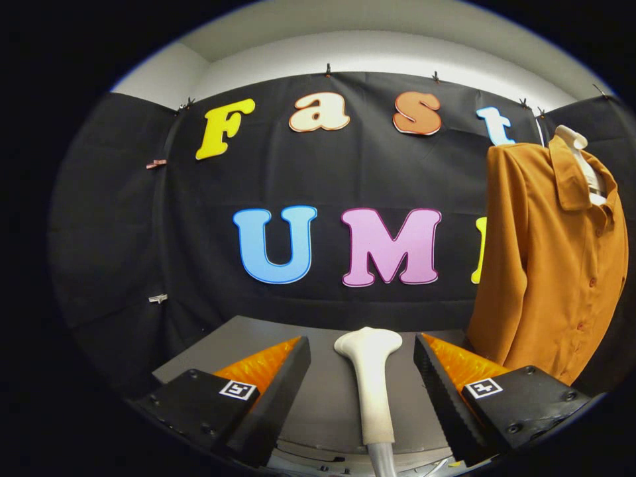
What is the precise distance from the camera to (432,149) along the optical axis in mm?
669

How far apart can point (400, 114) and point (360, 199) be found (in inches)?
17.33

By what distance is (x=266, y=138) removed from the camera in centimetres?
76.4

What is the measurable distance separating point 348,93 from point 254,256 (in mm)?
843

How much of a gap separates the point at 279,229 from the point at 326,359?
0.554 meters

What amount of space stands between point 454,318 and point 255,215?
908mm

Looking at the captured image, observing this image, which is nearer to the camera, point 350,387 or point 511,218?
point 511,218

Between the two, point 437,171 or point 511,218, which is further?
point 437,171

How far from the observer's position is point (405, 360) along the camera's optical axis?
0.948 feet

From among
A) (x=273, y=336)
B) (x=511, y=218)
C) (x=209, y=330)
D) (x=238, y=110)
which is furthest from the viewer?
(x=209, y=330)

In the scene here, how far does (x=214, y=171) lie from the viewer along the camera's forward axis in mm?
808

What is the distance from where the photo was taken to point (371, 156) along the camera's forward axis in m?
0.711

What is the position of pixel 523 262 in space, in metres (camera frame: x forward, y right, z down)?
(0.181, 0.256, 0.033)

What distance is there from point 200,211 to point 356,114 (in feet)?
2.526

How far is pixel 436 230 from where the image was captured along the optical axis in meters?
0.685

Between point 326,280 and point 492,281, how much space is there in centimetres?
59.1

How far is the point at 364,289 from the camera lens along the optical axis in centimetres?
74.0

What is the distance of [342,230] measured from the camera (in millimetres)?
742

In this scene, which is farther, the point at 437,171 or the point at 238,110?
the point at 238,110

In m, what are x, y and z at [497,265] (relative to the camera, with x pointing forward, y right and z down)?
(0.207, 0.227, 0.038)

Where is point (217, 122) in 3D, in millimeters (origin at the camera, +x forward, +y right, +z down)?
(785, -502, -606)

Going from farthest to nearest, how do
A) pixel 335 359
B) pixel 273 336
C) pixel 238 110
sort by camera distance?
pixel 238 110 → pixel 273 336 → pixel 335 359

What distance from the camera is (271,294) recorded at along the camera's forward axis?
80.8cm
